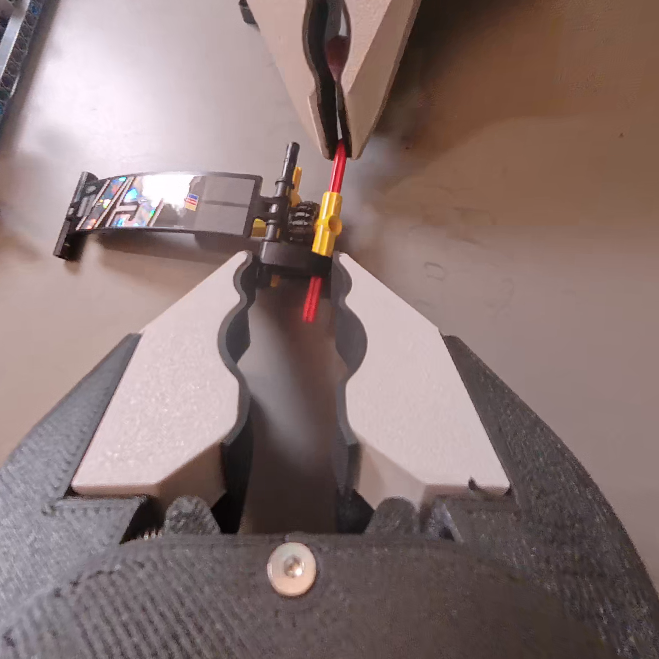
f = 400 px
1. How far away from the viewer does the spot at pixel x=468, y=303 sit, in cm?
15.0 cm
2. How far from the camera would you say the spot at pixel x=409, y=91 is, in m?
0.170 m
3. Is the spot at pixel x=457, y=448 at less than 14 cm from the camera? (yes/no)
yes
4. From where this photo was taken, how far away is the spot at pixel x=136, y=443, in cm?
6.9 cm
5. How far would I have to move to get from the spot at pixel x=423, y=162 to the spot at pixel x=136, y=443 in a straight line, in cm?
14.8 cm
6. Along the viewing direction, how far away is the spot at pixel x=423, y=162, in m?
0.163 m
